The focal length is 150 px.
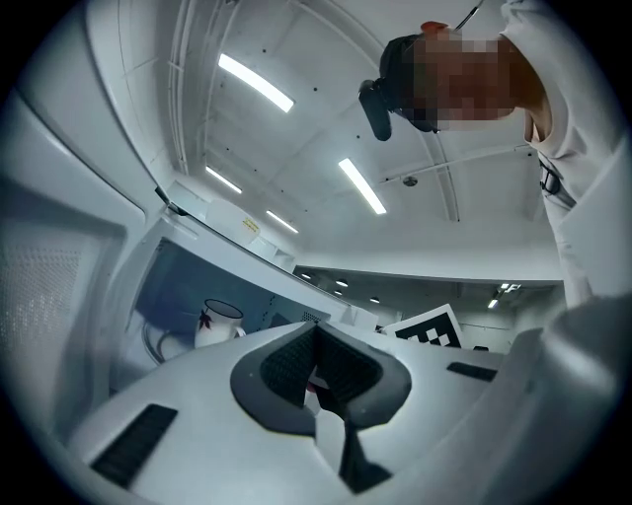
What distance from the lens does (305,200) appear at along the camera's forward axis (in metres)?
4.58

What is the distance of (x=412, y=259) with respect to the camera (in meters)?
2.91

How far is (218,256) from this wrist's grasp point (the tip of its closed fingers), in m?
0.13

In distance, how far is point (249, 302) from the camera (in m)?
0.41

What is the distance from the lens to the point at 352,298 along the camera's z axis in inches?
225.38

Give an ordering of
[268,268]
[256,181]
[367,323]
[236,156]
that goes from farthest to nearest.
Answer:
[256,181] → [236,156] → [367,323] → [268,268]

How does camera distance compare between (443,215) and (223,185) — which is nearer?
(443,215)

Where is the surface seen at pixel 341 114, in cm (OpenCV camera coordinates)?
(43.2, -228.5, 194.7)

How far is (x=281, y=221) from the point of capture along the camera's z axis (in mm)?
4819

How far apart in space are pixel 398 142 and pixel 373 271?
9.119 ft

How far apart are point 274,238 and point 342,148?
4.02 m

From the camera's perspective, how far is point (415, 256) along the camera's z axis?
288.1cm

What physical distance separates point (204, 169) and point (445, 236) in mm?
7186

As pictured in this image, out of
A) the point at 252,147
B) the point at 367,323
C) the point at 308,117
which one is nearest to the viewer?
the point at 367,323

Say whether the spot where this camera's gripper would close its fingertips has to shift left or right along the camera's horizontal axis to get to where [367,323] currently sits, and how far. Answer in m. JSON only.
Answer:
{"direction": "right", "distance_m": 0.106}

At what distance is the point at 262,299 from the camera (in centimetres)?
43.9

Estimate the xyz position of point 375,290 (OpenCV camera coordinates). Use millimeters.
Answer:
(2225, 1435, 5169)

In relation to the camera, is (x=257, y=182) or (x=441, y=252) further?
(x=257, y=182)

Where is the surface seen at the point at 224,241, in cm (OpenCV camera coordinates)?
(-10.0, -1.2, 15.0)

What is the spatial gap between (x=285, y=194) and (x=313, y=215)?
46.54 inches

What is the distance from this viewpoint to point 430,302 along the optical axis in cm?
393.0

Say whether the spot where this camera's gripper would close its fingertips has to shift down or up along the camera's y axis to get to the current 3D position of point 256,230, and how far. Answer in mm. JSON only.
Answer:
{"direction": "up", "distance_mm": 88}

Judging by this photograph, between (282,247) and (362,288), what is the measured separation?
11.555ft

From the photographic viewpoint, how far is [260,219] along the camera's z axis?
5.33 metres

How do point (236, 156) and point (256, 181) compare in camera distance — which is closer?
point (236, 156)

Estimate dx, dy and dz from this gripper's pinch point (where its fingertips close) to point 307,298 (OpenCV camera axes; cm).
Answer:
(-2.0, 2.1, 11.8)

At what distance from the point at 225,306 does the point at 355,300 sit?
5.97m
